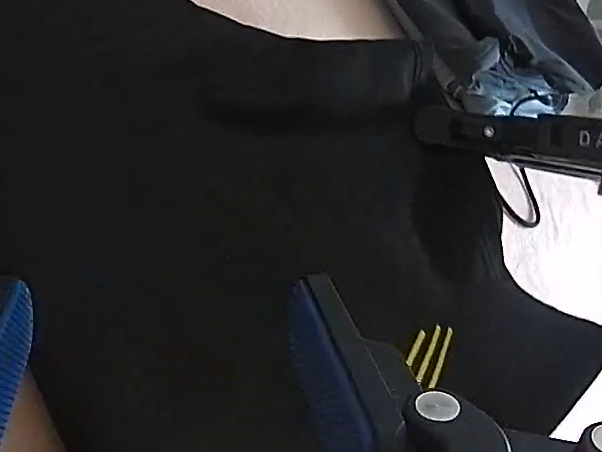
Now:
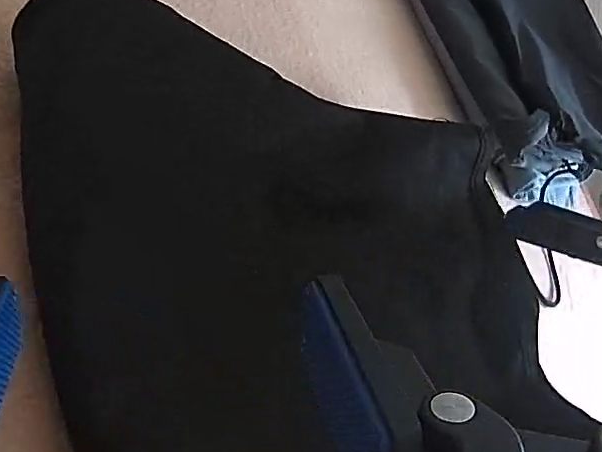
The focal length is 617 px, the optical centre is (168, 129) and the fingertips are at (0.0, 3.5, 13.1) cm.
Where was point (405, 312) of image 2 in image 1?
[357, 223]
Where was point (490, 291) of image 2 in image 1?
[447, 202]
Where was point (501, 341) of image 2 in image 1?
[462, 248]
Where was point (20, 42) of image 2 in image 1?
out of view
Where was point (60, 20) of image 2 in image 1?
out of view
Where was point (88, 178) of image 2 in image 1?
[14, 96]
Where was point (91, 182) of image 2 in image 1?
[17, 99]
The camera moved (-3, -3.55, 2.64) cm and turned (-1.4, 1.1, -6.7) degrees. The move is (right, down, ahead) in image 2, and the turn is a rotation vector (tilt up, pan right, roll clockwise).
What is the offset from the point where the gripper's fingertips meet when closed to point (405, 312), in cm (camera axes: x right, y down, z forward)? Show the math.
In image 1: (357, 223)
Lens distortion: too large to triangulate
Depth by eye ≈ 21.2 cm
Right of the camera ≈ 8.9 cm
Down from the camera ≈ 6.8 cm
From the fingertips = (right, down, depth) - fingertips = (8.9, 6.8, 21.2) - (0.0, 3.5, 13.1) = (8.9, 3.3, 8.1) cm
Would the fingertips close on that exact spot? no
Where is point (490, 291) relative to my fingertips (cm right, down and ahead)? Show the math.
In image 1: (447, 202)
Lens distortion: too large to triangulate
Depth by eye ≈ 21.7 cm
Right of the camera ≈ 12.9 cm
Down from the camera ≈ 6.5 cm
From the fingertips = (right, down, depth) - fingertips = (12.9, 6.5, 21.7) - (0.0, 3.5, 13.1) = (12.9, 3.0, 8.6) cm
Would the fingertips close on that exact spot? no
